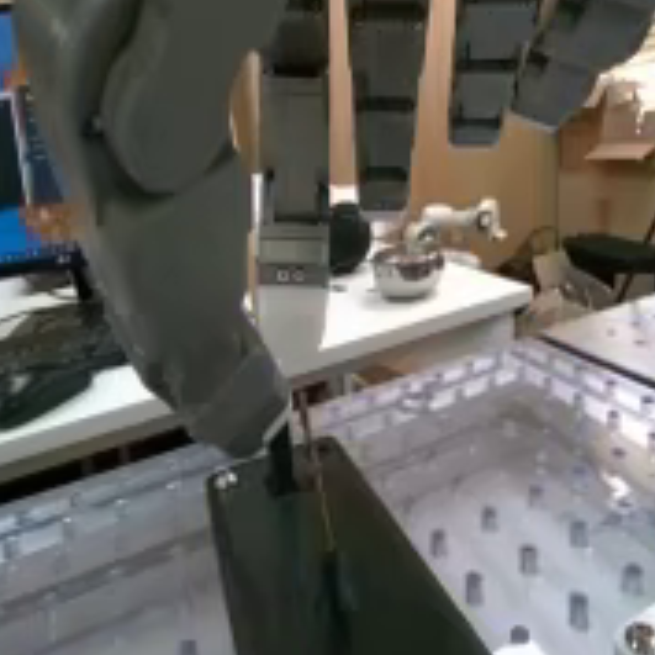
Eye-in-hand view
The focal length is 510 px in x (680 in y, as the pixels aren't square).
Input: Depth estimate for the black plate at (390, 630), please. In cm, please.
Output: Approximately 16.0 centimetres
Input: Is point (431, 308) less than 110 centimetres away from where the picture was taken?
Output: Yes
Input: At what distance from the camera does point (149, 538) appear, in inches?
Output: Approximately 9.4 inches
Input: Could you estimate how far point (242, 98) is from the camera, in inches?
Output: Approximately 96.5 inches
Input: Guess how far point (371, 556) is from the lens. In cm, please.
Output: Approximately 19.0 centimetres
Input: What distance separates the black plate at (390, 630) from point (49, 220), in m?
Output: Approximately 0.872 metres
